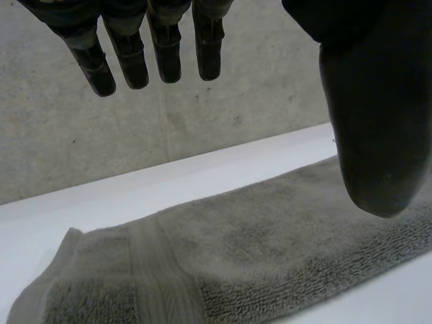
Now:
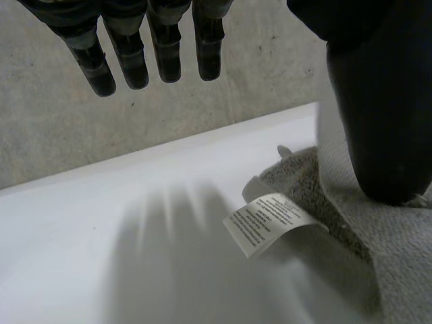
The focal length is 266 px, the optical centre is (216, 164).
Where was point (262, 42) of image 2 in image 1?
[199, 92]
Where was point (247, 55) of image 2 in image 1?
[185, 102]
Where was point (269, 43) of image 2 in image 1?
[205, 93]
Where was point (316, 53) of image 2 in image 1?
[244, 104]
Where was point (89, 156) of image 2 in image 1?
[22, 192]
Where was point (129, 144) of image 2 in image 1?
[68, 179]
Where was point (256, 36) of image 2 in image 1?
[193, 87]
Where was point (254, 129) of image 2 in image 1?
[190, 170]
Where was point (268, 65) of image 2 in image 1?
[203, 111]
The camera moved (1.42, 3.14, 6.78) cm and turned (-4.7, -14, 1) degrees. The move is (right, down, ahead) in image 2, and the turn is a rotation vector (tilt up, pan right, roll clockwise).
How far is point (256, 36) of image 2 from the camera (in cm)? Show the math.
Match in image 1: (193, 87)
Lens distortion: small
Corrected for the turn = (193, 87) rotated by (4.7, 14, -1) degrees = (257, 62)
Disparity in y = 62 - 36 = 26 px
Pixels from centre = 62 - 164 = -102 px
Depth = (focal length × move down - pixels from centre × move ahead) / disparity = (266 × 3.14 - (-102) × 6.78) / 26 = (835.24 - (-691.56)) / 26 = 1526.8 / 26 = 58.7 cm
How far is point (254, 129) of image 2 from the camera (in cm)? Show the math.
Match in image 1: (190, 170)
Lens distortion: small
Corrected for the turn = (190, 170) rotated by (4.7, 14, -1) degrees = (255, 148)
Disparity in y = 148 - 129 = 19 px
Pixels from centre = 148 - 164 = -16 px
Depth = (focal length × move down - pixels from centre × move ahead) / disparity = (266 × 3.14 - (-16) × 6.78) / 19 = (835.24 - (-108.48)) / 19 = 943.72 / 19 = 49.7 cm
